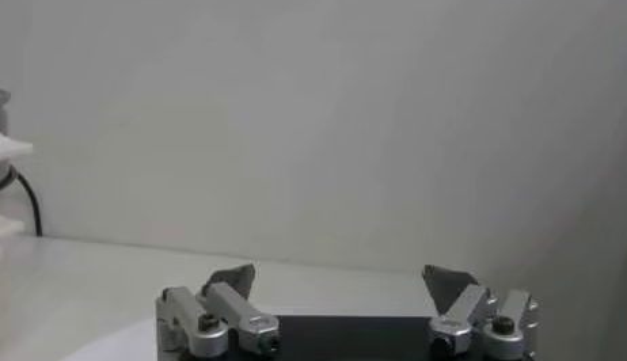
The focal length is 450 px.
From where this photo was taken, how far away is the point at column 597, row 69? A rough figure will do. ~55 centimeters
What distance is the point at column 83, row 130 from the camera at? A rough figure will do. ~61 centimeters
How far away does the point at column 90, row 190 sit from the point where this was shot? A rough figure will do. ~63 centimeters
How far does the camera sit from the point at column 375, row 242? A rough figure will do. ~62 centimeters
